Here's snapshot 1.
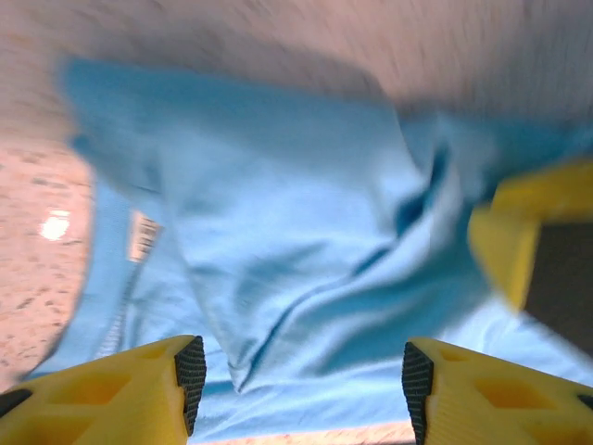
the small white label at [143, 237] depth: 15.2 cm
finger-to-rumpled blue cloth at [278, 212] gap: 5.6 cm
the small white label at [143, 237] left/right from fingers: Left: 6.7 cm
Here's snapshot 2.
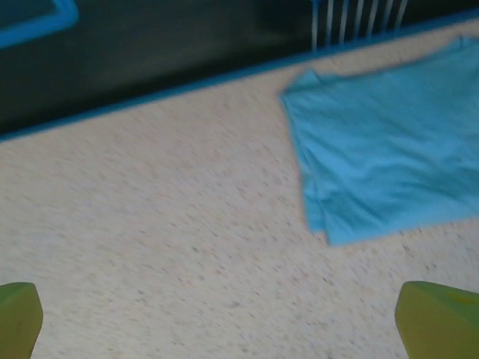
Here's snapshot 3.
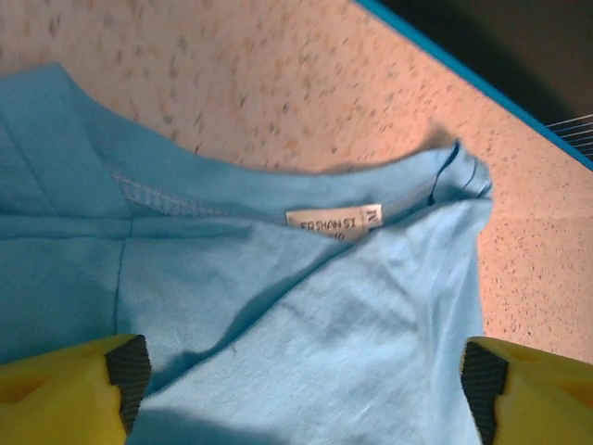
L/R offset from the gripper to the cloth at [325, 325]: Right: 1.0 cm
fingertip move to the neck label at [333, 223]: Right: 1.3 cm, up: 0.2 cm and forward: 7.0 cm
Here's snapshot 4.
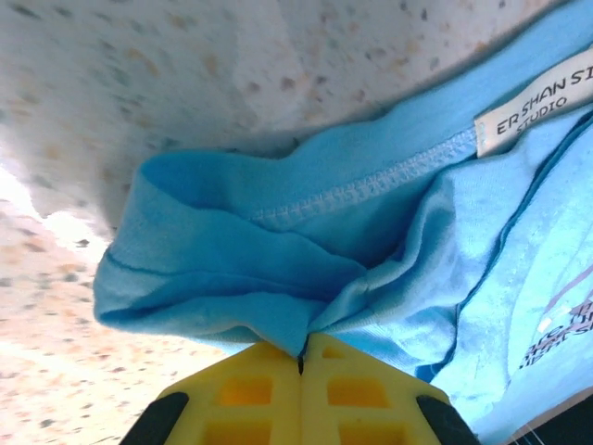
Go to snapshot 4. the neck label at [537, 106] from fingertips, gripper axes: Right: 6.4 cm, up: 5.7 cm and forward: 3.5 cm
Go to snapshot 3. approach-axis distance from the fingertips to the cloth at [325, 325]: 4.6 cm
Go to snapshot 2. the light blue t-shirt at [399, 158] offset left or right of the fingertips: Right: 19.4 cm
